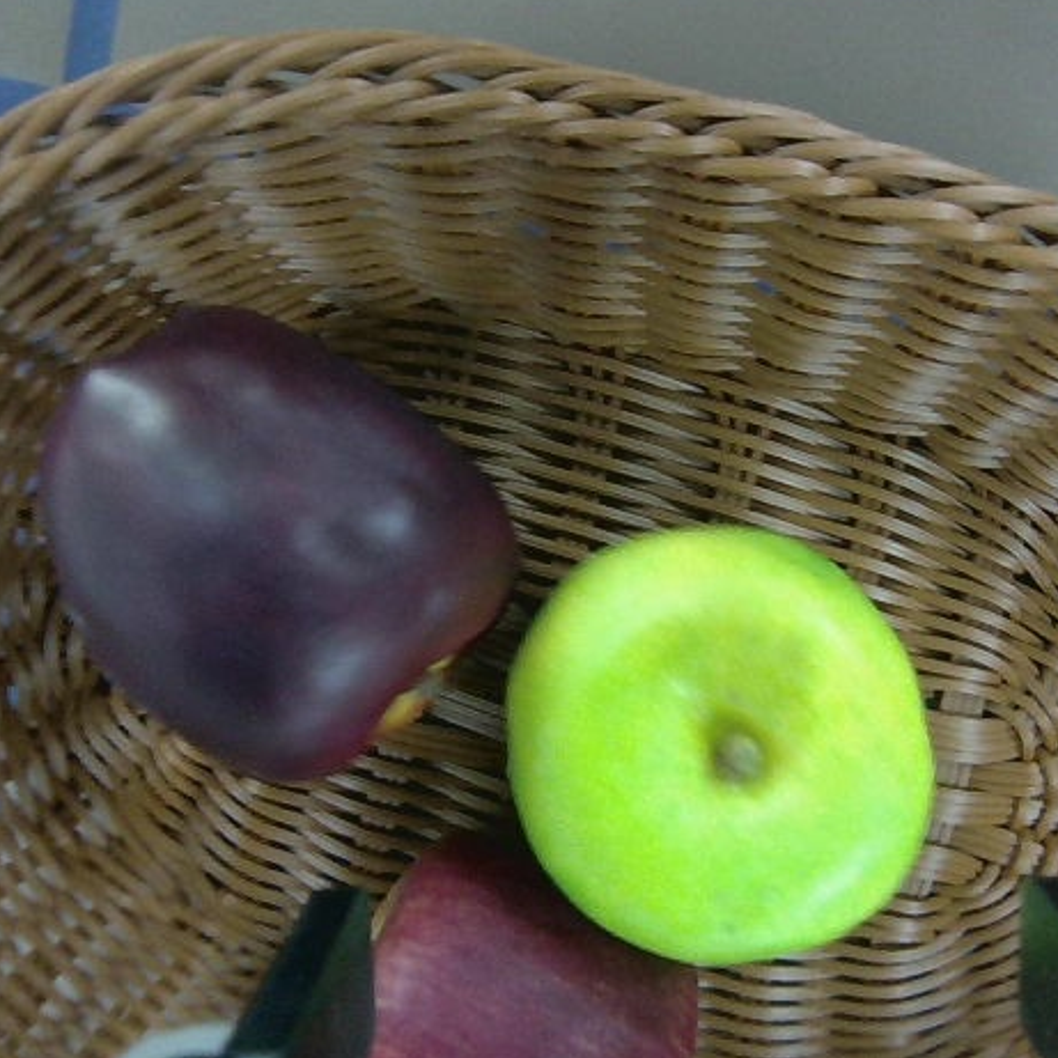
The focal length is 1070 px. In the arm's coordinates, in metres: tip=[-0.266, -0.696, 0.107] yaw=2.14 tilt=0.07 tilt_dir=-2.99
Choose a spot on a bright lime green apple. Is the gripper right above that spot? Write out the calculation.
Bright lime green apple: pixel (721, 742)
Where the gripper would land: (651, 744)
Gap right in the image ≈ 0.009 m
Gap up in the image ≈ 0.017 m
Image right, in the arm's axes = (cos(yaw), sin(yaw)) = (cos(2.14), sin(2.14)) = (-0.539, 0.842)
Image up, in the arm's axes = (-sin(yaw), cos(yaw)) = (-0.842, -0.539)
Move = gap right · image right + gap up · image up = 0.009 · (-0.539, 0.842) + 0.017 · (-0.842, -0.539) = (-0.019, -0.002) m
Goal = tip + move = (-0.266, -0.696) + (-0.019, -0.002) = (-0.285, -0.698) m
Length of the move = √((-0.019)² + (-0.002)²) = 0.019 m
Lined up (within 0.02 m)? 0.019 < 0.02, so yes
